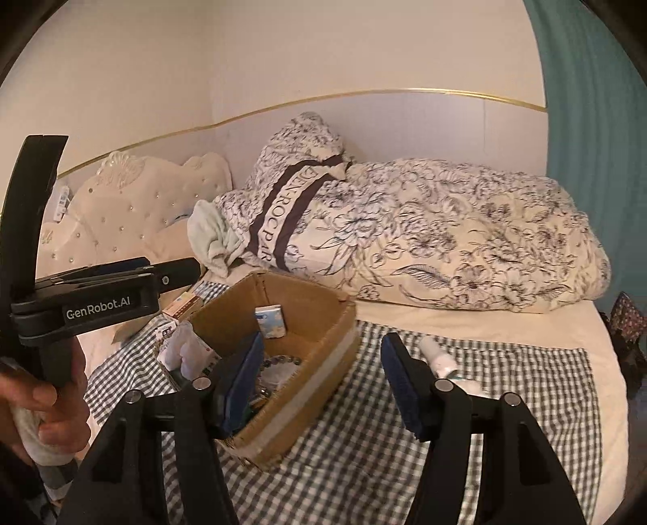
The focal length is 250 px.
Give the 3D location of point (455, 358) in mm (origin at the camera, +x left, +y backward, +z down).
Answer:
(-256, -412, 168)

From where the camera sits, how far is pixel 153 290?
0.328 ft

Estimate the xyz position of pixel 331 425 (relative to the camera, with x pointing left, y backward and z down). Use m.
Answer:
(-0.014, -0.342, 0.243)

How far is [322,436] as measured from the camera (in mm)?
325

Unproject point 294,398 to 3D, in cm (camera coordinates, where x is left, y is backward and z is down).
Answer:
(3.4, -27.1, 15.3)

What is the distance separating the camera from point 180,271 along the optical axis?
14.6 cm

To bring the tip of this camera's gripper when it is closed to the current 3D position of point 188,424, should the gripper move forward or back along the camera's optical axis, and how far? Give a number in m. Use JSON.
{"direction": "back", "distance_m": 0.074}

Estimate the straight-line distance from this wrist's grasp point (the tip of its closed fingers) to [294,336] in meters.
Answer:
0.405

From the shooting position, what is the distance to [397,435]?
309 millimetres

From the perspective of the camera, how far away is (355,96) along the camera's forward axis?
40.25 inches

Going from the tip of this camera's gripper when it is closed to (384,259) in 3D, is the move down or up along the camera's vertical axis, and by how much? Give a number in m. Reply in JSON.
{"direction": "up", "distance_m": 0.064}

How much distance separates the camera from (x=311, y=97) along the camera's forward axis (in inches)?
44.20

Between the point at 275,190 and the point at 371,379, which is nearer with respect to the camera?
the point at 371,379

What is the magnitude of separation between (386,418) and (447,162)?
0.762 meters

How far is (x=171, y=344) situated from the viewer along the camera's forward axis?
0.271 m

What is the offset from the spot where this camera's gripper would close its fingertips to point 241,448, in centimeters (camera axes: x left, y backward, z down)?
(8.8, -7.6, 15.1)

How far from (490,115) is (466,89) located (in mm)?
159

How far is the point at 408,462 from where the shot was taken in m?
0.264

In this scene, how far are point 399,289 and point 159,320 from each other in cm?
63.1

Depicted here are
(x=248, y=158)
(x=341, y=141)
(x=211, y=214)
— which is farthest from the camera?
(x=248, y=158)

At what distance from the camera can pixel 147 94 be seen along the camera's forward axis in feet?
3.217

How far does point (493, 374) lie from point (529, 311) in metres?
0.230

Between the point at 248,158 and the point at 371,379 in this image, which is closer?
the point at 371,379

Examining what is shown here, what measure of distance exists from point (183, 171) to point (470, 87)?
65.73 inches

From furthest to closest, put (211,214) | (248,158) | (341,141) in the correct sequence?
(248,158) → (341,141) → (211,214)

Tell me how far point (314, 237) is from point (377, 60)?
1.020m
